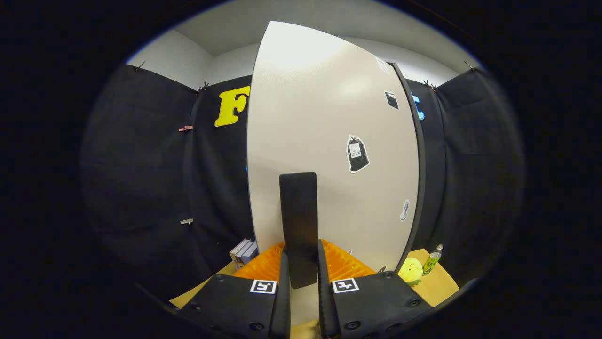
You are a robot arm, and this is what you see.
Input: What's the distance from my viewpoint to pixel column 429, row 175?
Output: ~77.7 cm
Input: Where along the depth axis is pixel column 186, row 125, counting from the camera?
Output: ~77.4 cm
Input: So how far is pixel column 211, row 129 from pixel column 182, row 147?
Output: ~23.7 cm
Input: Let me know the depth of pixel column 201, row 254.
Output: ~72.5 cm
